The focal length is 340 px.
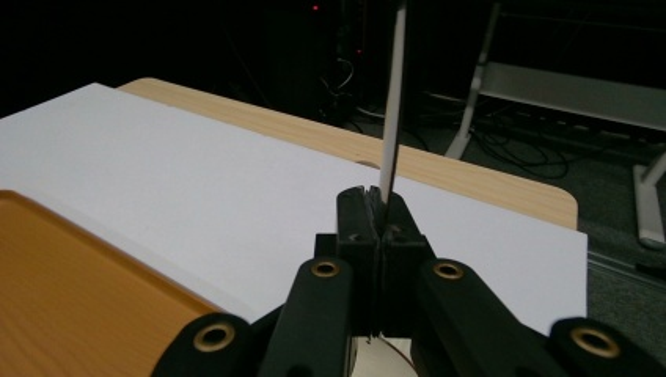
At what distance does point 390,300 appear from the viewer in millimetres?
77

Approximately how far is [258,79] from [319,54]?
304 millimetres

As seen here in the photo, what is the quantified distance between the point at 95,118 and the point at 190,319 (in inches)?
17.15

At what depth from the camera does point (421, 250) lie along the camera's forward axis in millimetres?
77

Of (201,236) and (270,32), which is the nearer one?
(201,236)

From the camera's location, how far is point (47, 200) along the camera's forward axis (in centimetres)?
39.3

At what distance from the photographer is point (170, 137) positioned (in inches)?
19.35

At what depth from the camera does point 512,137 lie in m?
1.749

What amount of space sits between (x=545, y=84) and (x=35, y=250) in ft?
5.451

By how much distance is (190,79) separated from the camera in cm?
130.1

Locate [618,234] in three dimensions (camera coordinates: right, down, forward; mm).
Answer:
(1059, 173, 1256)

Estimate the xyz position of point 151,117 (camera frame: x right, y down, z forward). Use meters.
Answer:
(-0.288, -0.114, 0.541)

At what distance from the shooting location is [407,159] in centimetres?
47.5

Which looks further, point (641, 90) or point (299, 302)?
point (641, 90)

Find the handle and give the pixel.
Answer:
(393,101)

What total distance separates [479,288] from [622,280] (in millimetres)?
1426

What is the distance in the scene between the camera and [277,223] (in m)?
0.357

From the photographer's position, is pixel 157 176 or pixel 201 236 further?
pixel 157 176
